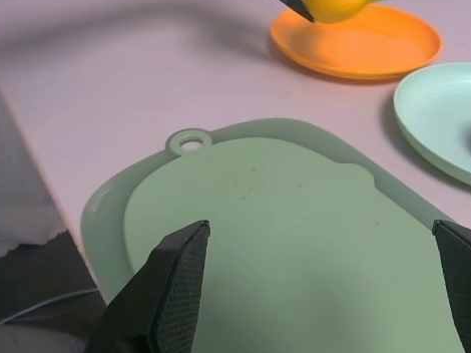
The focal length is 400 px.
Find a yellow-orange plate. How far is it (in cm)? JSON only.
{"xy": [384, 43], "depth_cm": 47.5}
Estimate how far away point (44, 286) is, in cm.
121.2
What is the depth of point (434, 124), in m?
0.35
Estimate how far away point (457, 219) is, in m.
0.28
